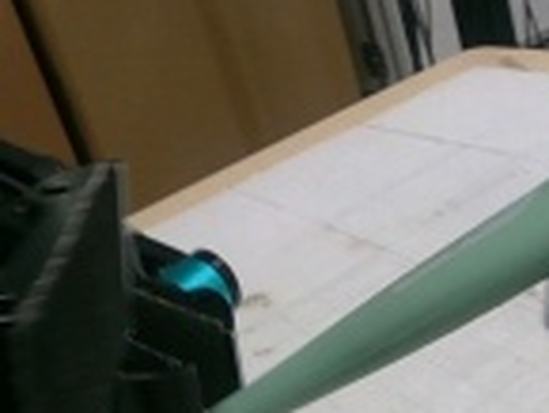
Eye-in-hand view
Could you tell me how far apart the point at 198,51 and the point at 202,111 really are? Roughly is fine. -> 15 cm.
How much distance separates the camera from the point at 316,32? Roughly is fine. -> 214 cm.
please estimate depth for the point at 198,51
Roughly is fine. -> 200 cm.
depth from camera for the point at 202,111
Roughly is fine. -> 204 cm.
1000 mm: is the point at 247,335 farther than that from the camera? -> No.
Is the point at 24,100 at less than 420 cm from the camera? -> Yes.
